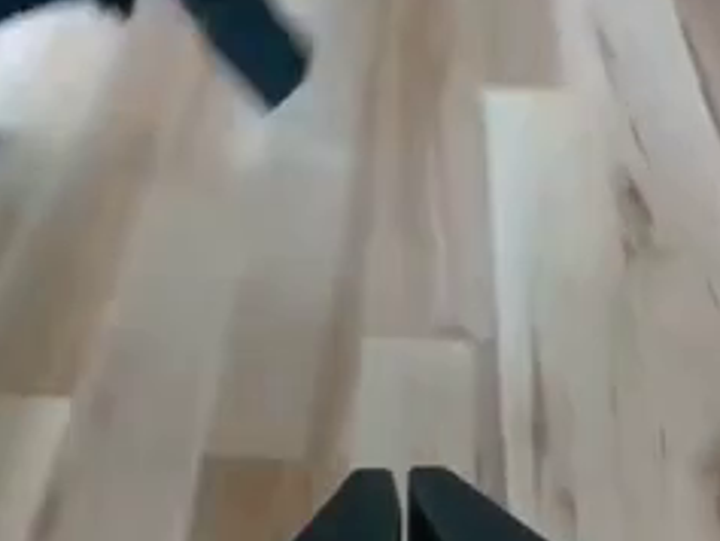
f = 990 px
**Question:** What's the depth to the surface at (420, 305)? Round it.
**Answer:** 0.33 m.

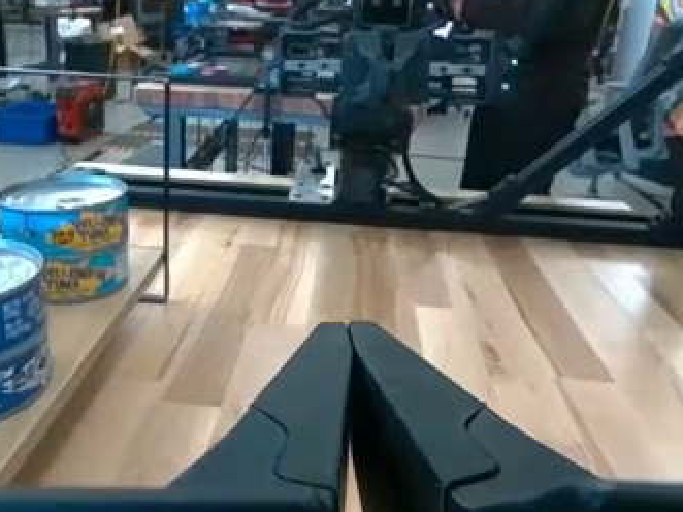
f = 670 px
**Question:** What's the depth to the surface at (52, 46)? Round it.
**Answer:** 3.81 m.

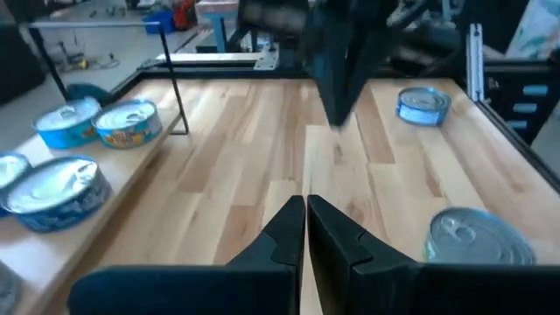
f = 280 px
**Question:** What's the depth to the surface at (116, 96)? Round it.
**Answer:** 0.61 m.

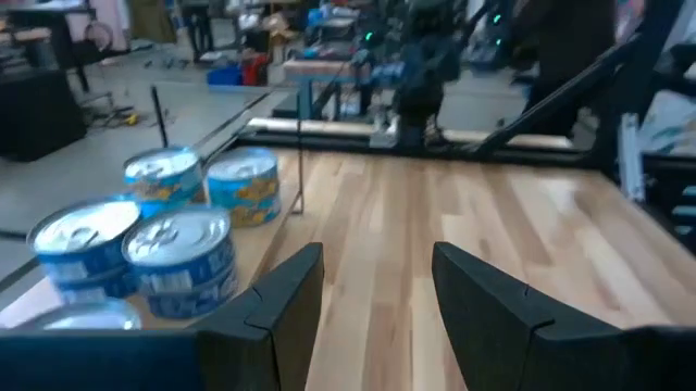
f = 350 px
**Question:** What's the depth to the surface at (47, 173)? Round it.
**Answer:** 2.59 m.

